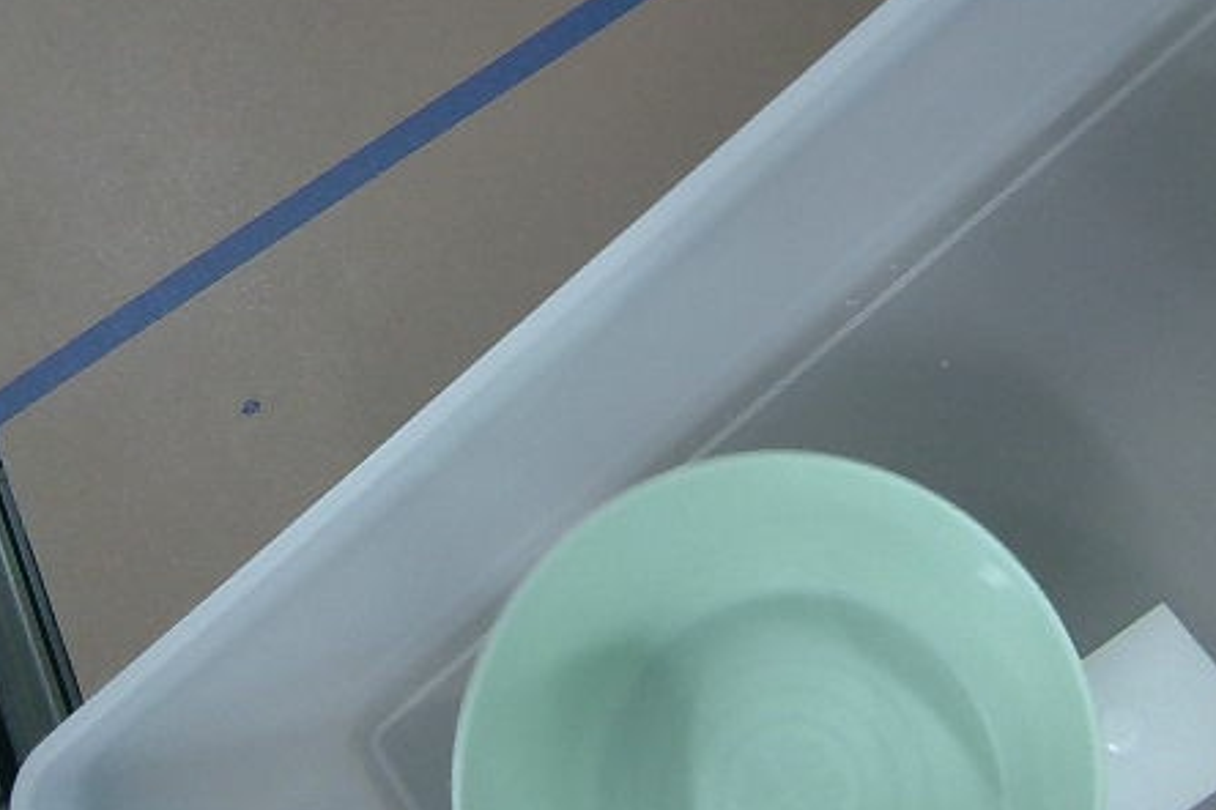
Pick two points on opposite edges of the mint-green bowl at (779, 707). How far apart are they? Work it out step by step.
Physical span ≈ 11.0 cm
Edges: (469, 686), (1088, 686)
Span in pixels = 1088 - 469 = 619 px
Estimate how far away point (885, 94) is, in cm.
23.8
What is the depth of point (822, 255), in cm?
29.1
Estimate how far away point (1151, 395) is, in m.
0.28
